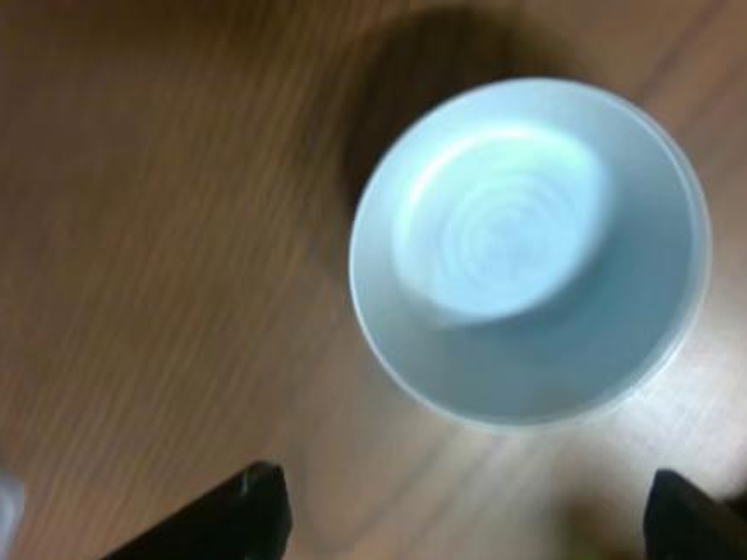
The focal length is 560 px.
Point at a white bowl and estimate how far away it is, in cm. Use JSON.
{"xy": [530, 238], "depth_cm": 23.1}
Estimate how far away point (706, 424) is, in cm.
26.7
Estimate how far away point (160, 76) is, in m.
0.202
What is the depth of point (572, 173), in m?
0.221
